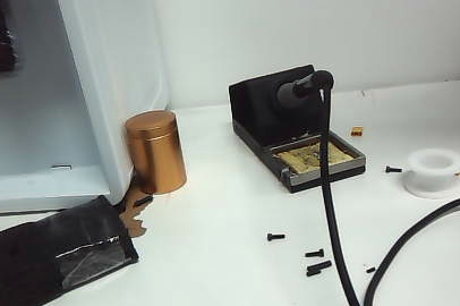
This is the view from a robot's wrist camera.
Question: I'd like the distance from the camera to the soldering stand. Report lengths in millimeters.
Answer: About 512 mm from the camera.

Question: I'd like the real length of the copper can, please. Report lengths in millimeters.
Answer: 75 mm end to end.

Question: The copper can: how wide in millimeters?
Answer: Just about 44 mm.

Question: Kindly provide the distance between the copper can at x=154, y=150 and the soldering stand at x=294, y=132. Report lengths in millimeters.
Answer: I get 147 mm.

